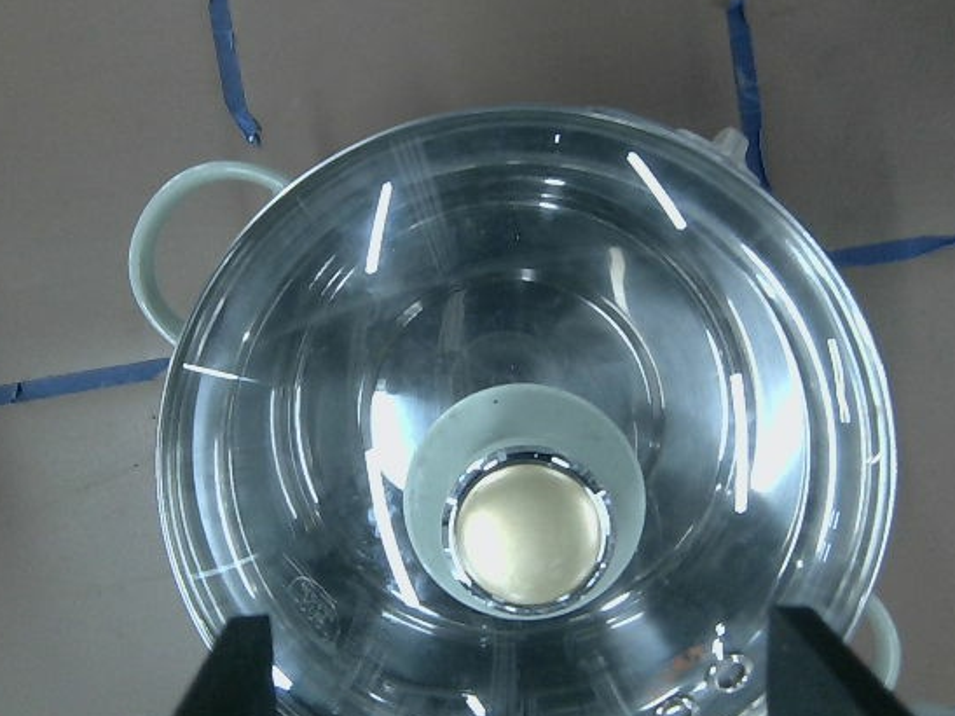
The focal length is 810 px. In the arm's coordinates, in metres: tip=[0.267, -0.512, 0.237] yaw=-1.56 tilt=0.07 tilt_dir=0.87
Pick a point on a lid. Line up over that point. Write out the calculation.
Lid: pixel (526, 400)
Where the gripper would land: (512, 554)
Offset right in the picture ~ 0.005 m
Offset up in the picture ~ 0.037 m
Picture right, in the arm's axes = (cos(yaw), sin(yaw)) = (cos(-1.56), sin(-1.56)) = (0.011, -1.000)
Picture up, in the arm's axes = (-sin(yaw), cos(yaw)) = (1.000, 0.011)
Move = offset right * picture right + offset up * picture up = 0.005 * (0.011, -1.000) + 0.037 * (1.000, 0.011) = (0.037, -0.005) m
Goal = tip + move = (0.267, -0.512) + (0.037, -0.005) = (0.304, -0.517) m
Length of the move = sqrt(0.037**2 + (-0.005)**2) = 0.037 m
Lined up before moving (within 0.02 m)? 0.037 >= 0.02, so no
